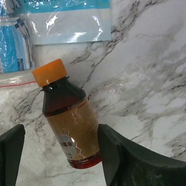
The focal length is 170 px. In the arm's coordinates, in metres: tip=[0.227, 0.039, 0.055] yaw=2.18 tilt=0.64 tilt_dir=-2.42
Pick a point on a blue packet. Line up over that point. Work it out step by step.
Blue packet: pixel (68, 17)
Spot straight below the gripper: (60, 127)
Offset right in the picture ≈ 0.005 m
Offset up in the picture ≈ 0.093 m
Picture right, in the arm's axes = (cos(yaw), sin(yaw)) = (cos(2.18), sin(2.18)) = (-0.572, 0.820)
Picture up, in the arm's axes = (-sin(yaw), cos(yaw)) = (-0.820, -0.572)
Move = offset right × picture right + offset up × picture up = 0.005 × (-0.572, 0.820) + 0.093 × (-0.820, -0.572) = (-0.079, -0.049) m
Goal = tip + move = (0.227, 0.039) + (-0.079, -0.049) = (0.148, -0.010) m
Distance to move = √((-0.079)² + (-0.049)²) = 0.093 m
Lined up to begin with (within 0.02 m)? 0.093 ≥ 0.02, so no
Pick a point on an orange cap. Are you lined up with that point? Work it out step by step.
Orange cap: pixel (50, 73)
Spot straight below the gripper: (60, 127)
Offset right in the picture ≈ -0.008 m
Offset up in the picture ≈ 0.046 m
Picture right, in the arm's axes = (cos(yaw), sin(yaw)) = (cos(2.18), sin(2.18)) = (-0.572, 0.820)
Picture up, in the arm's axes = (-sin(yaw), cos(yaw)) = (-0.820, -0.572)
Move = offset right × picture right + offset up × picture up = -0.008 × (-0.572, 0.820) + 0.046 × (-0.820, -0.572) = (-0.033, -0.033) m
Goal = tip + move = (0.227, 0.039) + (-0.033, -0.033) = (0.194, 0.006) m
Distance to move = √((-0.033)² + (-0.033)²) = 0.047 m
Lined up (within 0.02 m)? 0.047 ≥ 0.02, so no
